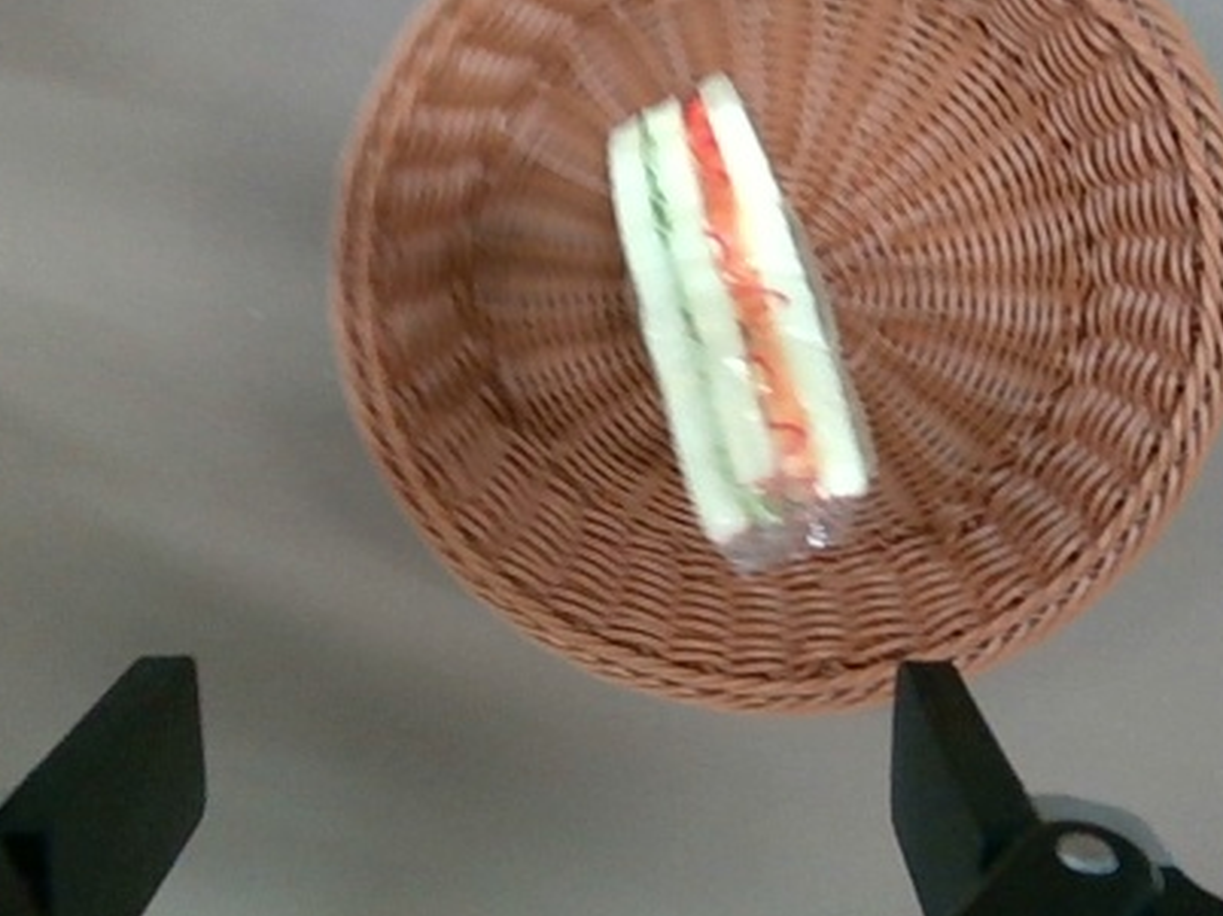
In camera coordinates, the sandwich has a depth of 0.33 metres.
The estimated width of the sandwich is 0.05 metres.
